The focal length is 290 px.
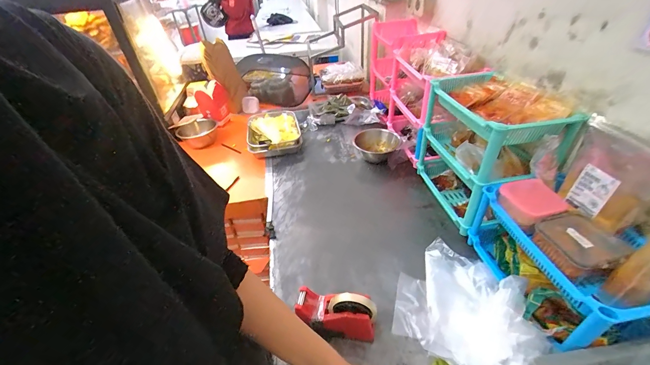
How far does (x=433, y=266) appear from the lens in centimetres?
72.0

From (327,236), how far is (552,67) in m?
0.674

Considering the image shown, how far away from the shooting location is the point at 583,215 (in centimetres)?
54.8

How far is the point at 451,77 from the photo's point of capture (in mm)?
840

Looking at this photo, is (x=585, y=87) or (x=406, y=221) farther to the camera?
(x=406, y=221)

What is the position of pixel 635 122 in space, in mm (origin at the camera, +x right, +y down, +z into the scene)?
(543, -105, 503)

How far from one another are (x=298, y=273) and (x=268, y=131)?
0.758 metres

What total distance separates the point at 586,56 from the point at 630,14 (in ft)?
0.295

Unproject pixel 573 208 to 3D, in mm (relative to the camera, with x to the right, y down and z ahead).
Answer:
(477, 50, 554)

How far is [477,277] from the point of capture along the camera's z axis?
0.669 m

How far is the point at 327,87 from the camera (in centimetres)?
176.7

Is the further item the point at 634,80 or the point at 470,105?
the point at 470,105

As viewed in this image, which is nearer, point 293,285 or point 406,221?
point 293,285

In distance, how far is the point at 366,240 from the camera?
2.688 feet

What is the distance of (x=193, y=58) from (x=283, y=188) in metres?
1.416

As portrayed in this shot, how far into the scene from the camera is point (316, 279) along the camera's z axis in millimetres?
702

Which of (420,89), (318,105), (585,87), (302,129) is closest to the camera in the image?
(585,87)

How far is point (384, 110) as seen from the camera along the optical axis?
53.16 inches

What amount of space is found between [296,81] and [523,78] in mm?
1461

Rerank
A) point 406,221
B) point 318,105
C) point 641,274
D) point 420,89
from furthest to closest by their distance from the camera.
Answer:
point 318,105 → point 420,89 → point 406,221 → point 641,274

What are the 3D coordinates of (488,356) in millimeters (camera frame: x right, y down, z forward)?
(303, 323, 535)

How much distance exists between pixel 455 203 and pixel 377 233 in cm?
27.3

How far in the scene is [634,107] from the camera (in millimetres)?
498
